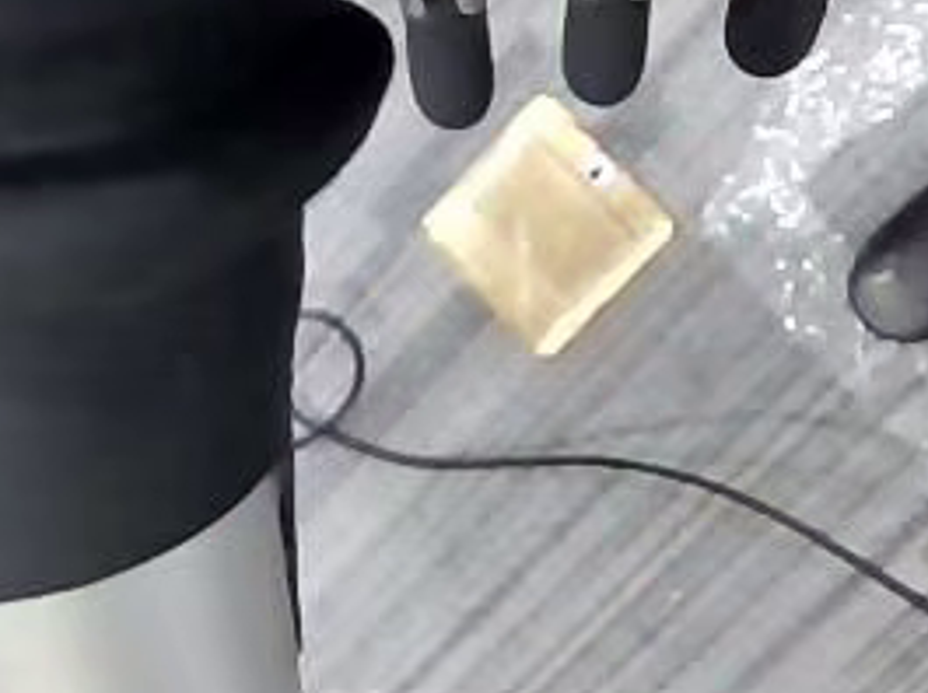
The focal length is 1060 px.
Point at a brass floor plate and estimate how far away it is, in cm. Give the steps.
Pixel: (551, 232)
Edge pixels: (478, 161), (614, 297)
Size in pixels = √((614 - 478)² + (297 - 161)²) = 192 px
Physical size ≈ 11.2 cm
Distance = focal length · physical size / size in pixels = 1060 · 11.2 / 192 = 61.8 cm
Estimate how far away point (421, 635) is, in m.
0.64
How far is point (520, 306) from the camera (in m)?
0.61
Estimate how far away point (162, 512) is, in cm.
7.0
